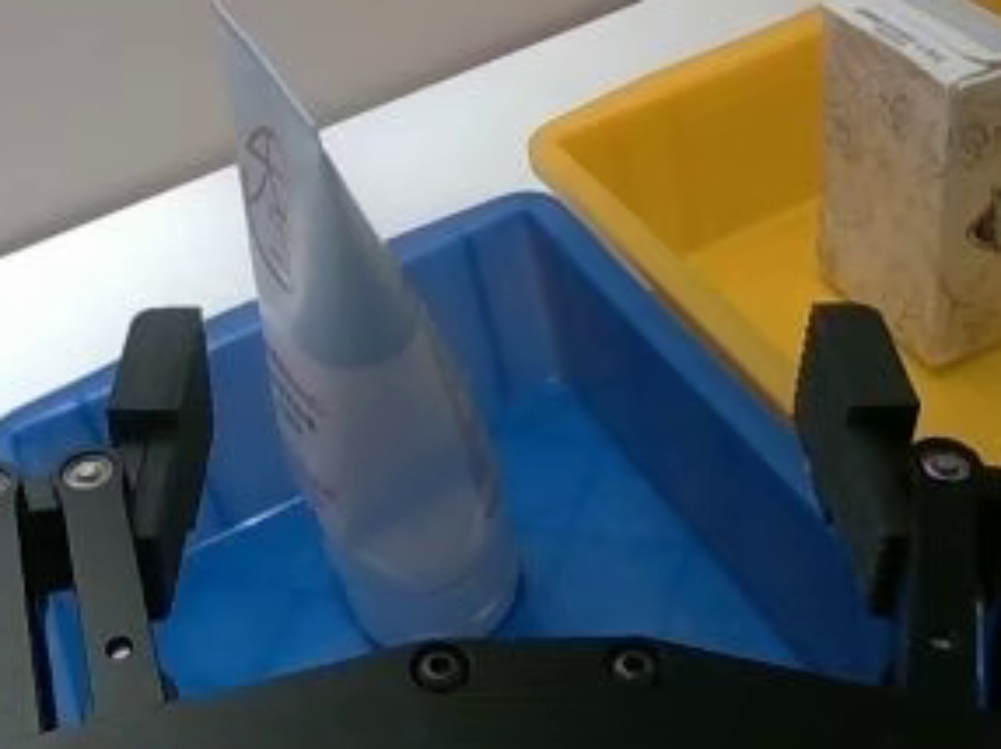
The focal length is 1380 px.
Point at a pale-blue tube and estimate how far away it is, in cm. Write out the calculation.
Location: (358, 393)
Edges: (265, 356), (413, 292)
Size in pixels = √((413 - 265)² + (356 - 292)²) = 161 px
True size ≈ 3.3 cm
Depth = focal length · true size / size in pixels = 1380 · 3.3 / 161 = 28.3 cm
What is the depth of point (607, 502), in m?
0.361
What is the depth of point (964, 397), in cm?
37.7
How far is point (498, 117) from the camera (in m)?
0.556
